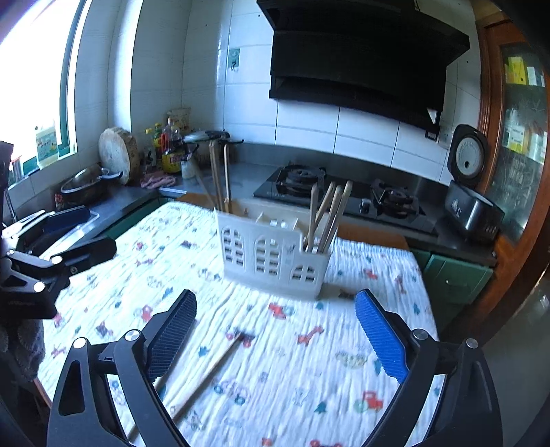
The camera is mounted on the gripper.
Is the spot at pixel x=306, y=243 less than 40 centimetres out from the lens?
Yes.
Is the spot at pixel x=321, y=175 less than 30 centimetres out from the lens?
No.
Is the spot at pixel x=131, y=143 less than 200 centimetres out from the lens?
Yes.
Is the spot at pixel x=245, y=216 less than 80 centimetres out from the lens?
Yes.
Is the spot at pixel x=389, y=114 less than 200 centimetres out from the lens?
Yes.
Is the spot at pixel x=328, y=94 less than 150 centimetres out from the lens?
Yes.
